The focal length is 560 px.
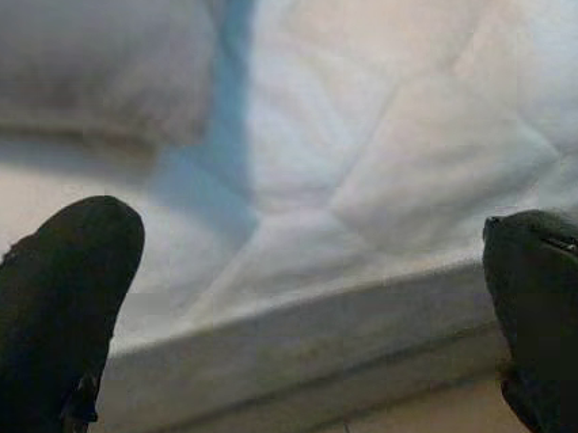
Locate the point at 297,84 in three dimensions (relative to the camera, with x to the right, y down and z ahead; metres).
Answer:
(0.005, -0.079, 0.332)

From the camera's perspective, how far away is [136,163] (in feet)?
1.018

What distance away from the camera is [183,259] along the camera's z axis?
1.040ft

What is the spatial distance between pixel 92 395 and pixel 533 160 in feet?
1.097

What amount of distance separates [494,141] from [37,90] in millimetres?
259

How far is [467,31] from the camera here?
34.2cm

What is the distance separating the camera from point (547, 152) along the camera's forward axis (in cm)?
35.6

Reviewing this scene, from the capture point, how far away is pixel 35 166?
0.996 ft

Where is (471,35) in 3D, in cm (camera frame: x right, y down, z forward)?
(11.2, -11.1, 34.2)

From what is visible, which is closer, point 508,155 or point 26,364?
point 26,364

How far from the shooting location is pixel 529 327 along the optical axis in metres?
0.088

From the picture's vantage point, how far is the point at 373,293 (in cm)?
39.1

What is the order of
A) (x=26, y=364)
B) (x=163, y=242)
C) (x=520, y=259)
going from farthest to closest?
(x=163, y=242) → (x=520, y=259) → (x=26, y=364)

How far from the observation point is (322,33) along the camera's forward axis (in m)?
0.342

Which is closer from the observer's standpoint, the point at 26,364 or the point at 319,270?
the point at 26,364

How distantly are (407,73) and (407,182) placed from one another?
0.215 ft

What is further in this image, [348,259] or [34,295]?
[348,259]

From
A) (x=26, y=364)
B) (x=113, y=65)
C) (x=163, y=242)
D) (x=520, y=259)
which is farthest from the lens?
(x=163, y=242)

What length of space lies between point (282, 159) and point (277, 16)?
0.312 feet

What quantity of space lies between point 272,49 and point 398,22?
0.264ft

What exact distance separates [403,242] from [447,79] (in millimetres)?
104

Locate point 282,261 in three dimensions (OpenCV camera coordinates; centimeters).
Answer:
(-0.4, 2.7, 33.8)

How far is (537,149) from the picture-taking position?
35.3cm
